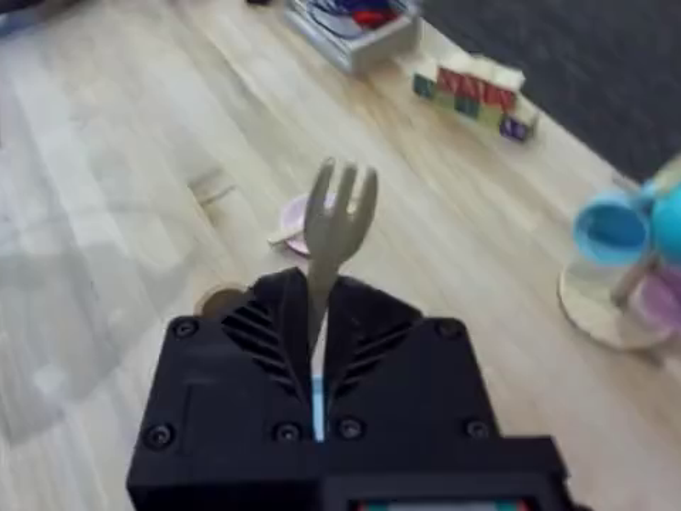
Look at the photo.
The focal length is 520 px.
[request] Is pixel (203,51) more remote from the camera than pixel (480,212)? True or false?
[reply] true
